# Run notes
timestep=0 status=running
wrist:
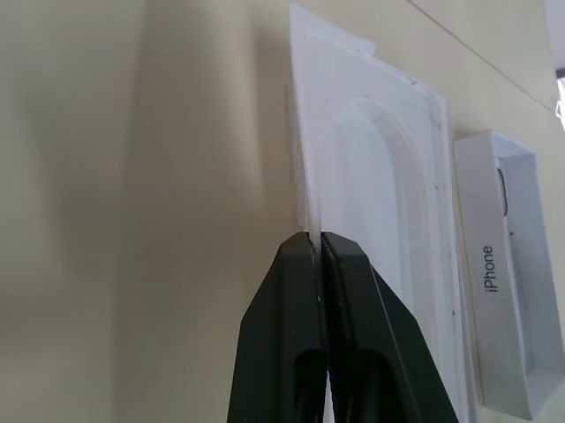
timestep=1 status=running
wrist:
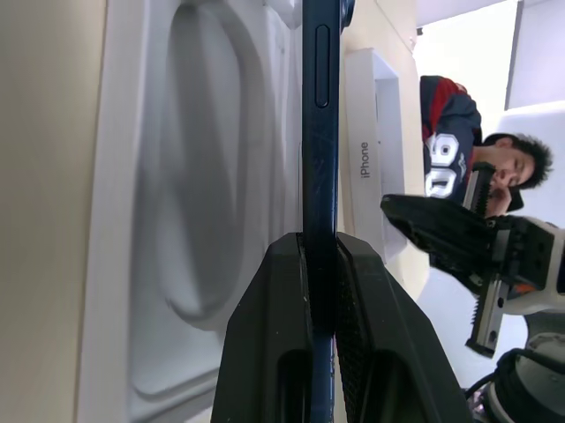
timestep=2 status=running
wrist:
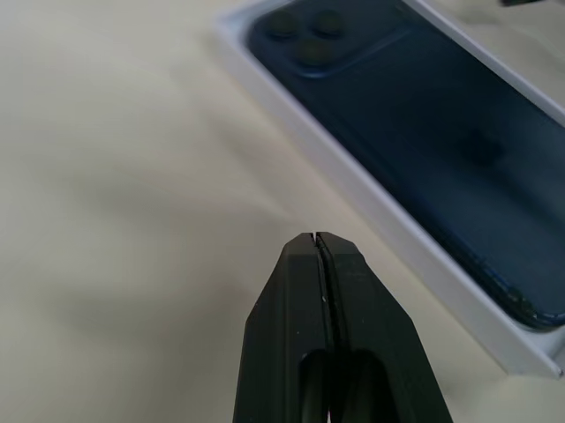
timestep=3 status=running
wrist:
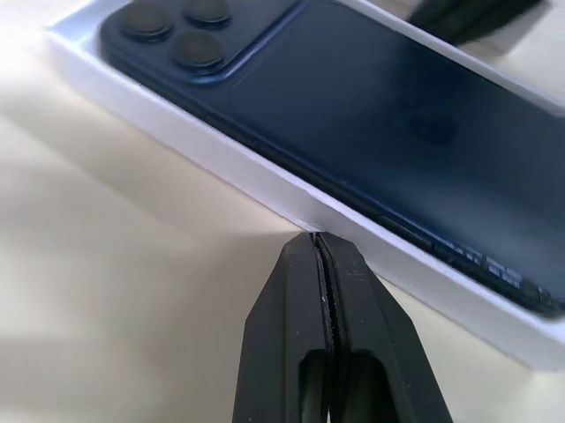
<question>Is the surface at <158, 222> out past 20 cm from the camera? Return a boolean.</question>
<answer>False</answer>
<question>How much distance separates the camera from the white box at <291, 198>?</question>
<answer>9.4 cm</answer>
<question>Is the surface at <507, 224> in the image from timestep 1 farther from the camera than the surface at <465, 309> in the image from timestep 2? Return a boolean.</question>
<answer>True</answer>
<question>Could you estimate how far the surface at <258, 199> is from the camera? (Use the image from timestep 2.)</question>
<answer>12.0 cm</answer>
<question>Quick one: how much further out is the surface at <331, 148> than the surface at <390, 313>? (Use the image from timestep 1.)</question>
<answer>2.3 cm</answer>
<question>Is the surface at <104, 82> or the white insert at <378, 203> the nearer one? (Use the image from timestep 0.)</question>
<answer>The surface at <104, 82></answer>
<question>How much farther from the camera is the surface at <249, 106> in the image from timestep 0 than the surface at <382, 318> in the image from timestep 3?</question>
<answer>6.7 cm</answer>
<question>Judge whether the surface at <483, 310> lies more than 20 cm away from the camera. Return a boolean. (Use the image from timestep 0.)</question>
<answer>True</answer>
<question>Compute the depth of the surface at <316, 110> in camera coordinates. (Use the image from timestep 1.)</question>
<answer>8.5 cm</answer>
